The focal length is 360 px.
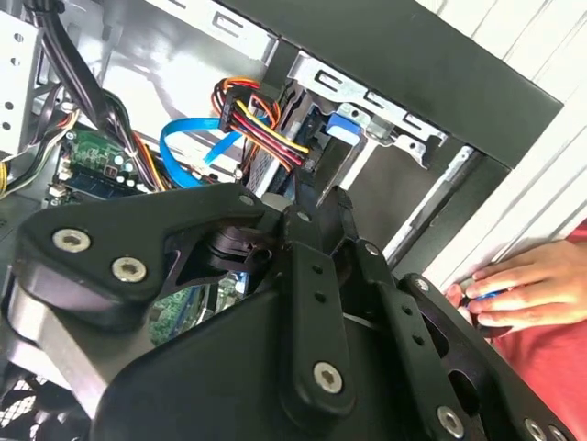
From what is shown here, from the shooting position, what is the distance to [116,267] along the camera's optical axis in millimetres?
70

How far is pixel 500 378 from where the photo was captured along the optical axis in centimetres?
9.1

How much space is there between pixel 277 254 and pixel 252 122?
9.6 cm

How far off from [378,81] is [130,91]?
0.244 meters

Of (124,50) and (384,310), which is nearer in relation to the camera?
(384,310)

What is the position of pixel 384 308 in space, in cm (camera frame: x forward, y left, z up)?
(9.5, -2.4, -2.4)

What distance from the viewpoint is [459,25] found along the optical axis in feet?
1.016

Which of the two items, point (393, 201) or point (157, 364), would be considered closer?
point (157, 364)

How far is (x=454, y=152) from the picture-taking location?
180mm

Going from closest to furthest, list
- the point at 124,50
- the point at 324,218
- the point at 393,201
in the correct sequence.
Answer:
the point at 324,218 < the point at 393,201 < the point at 124,50

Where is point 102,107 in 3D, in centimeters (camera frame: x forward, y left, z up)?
(21.1, 11.1, 6.5)

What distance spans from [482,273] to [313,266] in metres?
0.424

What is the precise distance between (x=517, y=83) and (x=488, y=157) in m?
0.035

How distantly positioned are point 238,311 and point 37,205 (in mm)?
360

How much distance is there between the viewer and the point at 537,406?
3.42 inches

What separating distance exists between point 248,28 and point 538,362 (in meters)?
0.708

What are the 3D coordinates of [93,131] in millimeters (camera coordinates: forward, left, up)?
(320, 177, 76)

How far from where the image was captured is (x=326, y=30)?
0.145 meters

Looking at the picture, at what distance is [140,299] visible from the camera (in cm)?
6.8

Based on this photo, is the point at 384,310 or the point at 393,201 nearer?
the point at 384,310

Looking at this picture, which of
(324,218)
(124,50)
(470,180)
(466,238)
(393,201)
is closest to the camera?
(324,218)

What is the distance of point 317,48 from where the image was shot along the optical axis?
0.486ft

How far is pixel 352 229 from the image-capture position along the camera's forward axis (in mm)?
138
